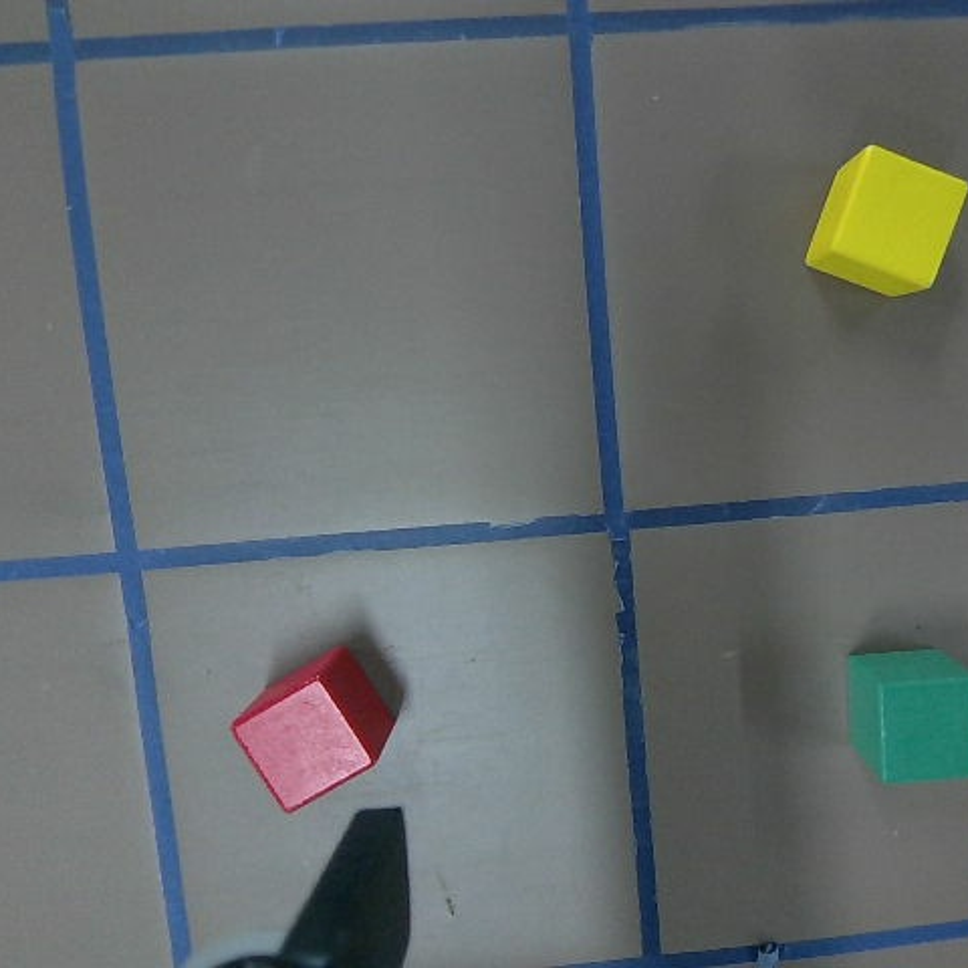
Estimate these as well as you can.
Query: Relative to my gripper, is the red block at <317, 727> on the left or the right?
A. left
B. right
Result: A.
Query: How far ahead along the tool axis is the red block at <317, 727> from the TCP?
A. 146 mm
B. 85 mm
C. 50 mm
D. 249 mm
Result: D.
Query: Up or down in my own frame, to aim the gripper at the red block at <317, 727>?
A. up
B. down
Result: B.
